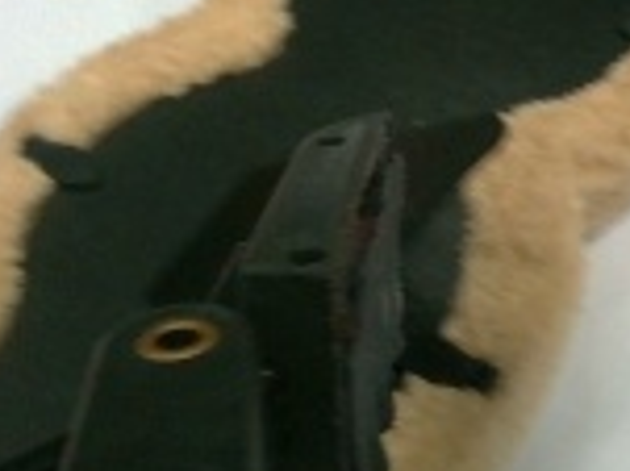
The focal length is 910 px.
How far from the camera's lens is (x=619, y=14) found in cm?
19.4

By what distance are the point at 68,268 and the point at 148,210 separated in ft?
0.061

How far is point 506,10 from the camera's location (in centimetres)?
20.2

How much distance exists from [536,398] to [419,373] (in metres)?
0.022

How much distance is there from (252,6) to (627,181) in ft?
0.313

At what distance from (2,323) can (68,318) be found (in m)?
0.013

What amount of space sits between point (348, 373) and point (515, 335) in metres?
0.083

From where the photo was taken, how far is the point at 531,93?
18.7 centimetres

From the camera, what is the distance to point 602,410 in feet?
0.582

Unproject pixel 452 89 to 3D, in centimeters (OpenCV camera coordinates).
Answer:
(3.0, -3.2, 19.2)

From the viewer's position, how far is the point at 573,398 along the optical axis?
18.0 centimetres

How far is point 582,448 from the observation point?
17.5cm

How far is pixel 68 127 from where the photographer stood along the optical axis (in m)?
0.204

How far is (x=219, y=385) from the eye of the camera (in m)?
0.072

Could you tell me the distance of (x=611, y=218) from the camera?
192mm

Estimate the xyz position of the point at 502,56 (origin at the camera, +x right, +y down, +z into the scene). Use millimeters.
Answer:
(42, -40, 194)

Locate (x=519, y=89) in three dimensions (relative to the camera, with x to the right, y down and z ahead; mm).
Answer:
(44, -31, 189)
